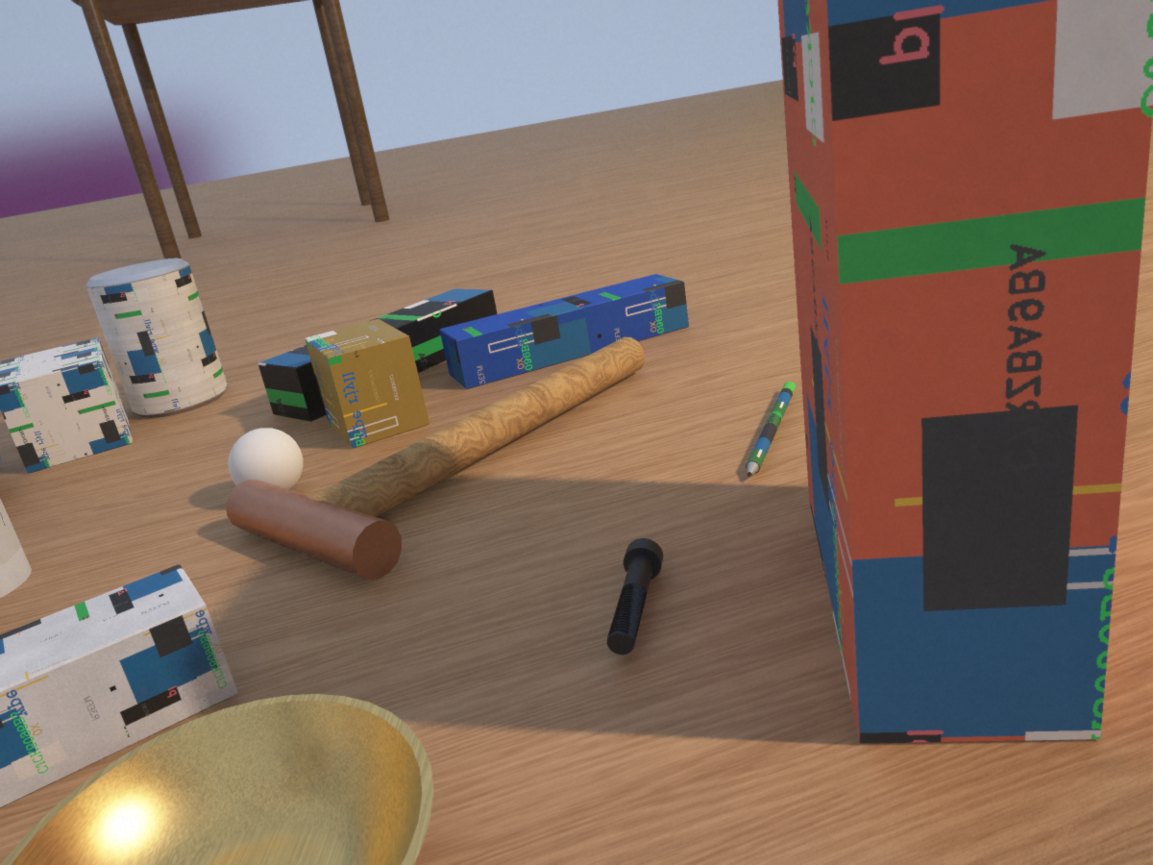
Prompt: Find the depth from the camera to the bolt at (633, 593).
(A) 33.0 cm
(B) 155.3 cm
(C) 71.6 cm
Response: A

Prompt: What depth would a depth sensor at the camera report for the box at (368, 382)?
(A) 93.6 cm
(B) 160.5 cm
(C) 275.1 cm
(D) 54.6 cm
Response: D

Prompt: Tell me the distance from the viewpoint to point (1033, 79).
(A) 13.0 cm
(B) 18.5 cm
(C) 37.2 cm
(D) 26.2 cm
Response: B

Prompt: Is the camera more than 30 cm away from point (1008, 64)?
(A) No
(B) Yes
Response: A

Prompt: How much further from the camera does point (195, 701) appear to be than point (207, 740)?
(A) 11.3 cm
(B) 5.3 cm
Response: B

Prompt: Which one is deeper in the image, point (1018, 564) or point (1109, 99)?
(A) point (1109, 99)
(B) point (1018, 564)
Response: B

